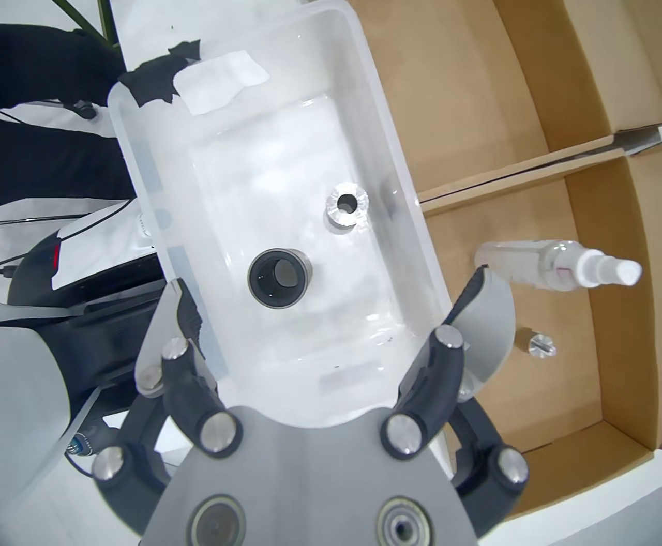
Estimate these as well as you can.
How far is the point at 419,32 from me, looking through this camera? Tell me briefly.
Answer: 25.0 cm from the camera.
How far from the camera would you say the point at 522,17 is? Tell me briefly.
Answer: 22.3 cm.
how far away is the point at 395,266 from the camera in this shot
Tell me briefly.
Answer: 25.9 cm, roughly.
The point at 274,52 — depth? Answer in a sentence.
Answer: It's roughly 19.4 cm from the lens.
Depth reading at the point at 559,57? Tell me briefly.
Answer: 20.7 cm from the camera.
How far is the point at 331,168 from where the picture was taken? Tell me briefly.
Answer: Depth: 26.7 cm.
